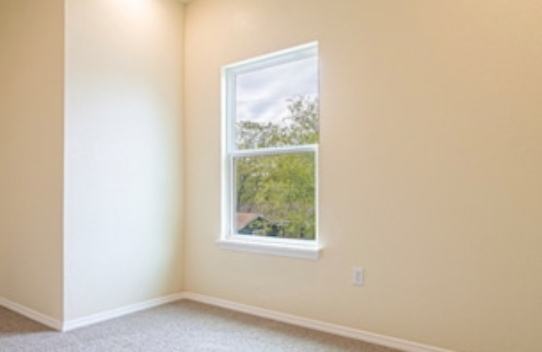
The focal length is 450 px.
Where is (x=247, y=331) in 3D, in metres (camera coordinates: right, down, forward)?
(-0.19, 1.11, 3.19)

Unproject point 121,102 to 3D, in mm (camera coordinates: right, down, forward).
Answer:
(-1246, -606, 3506)

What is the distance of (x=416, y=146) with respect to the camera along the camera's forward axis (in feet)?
9.71

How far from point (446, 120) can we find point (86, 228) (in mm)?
2551

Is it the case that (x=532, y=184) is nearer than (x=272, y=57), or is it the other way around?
(x=532, y=184)

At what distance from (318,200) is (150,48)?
1942mm

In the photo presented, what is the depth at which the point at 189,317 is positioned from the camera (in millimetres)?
3445

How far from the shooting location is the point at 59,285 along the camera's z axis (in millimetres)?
3031

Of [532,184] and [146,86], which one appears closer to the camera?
[532,184]

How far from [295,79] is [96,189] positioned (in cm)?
179

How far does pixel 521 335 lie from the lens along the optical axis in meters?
2.65

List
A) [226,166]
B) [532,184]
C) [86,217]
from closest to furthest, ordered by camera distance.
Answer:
[532,184], [86,217], [226,166]

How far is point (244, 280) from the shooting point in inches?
145

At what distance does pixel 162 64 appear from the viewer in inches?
153

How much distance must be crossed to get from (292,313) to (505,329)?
1.36 m

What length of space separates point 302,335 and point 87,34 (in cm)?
272

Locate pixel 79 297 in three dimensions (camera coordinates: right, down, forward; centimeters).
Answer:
(-144, 90, 311)

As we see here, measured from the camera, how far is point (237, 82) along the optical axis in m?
3.96

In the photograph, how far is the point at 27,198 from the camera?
335 centimetres

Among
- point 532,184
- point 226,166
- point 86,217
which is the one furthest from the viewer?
point 226,166

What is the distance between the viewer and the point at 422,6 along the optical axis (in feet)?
9.67

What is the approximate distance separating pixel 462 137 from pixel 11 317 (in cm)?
344

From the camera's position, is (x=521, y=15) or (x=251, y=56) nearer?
(x=521, y=15)
